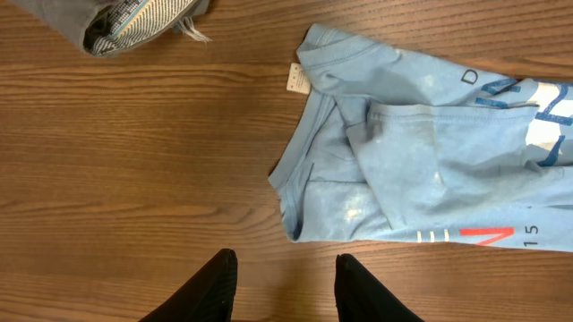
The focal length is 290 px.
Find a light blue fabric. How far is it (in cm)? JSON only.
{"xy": [426, 160], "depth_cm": 30.0}
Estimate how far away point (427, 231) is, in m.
0.324
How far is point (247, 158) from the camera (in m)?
0.320
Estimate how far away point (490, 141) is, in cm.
28.3
